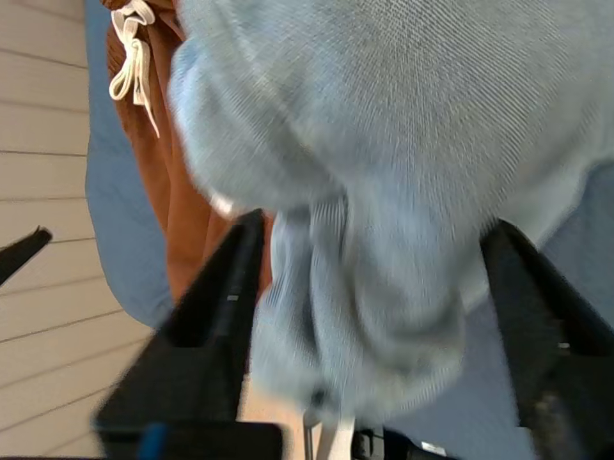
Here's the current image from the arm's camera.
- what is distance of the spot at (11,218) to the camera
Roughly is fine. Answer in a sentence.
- Measured from the camera, the spot at (11,218) is 1.07m away.
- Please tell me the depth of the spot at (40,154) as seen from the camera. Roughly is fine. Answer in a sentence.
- The z-distance from the camera to the spot at (40,154) is 1.12m.
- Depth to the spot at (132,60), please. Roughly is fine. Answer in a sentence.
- The distance between the lens and the spot at (132,60) is 0.40m.
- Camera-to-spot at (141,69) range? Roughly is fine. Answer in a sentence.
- From where the picture was taken, the spot at (141,69) is about 0.40m away.
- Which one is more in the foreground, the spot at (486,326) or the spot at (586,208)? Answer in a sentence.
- When the spot at (486,326) and the spot at (586,208) are compared by distance to the camera, the closer is the spot at (586,208).
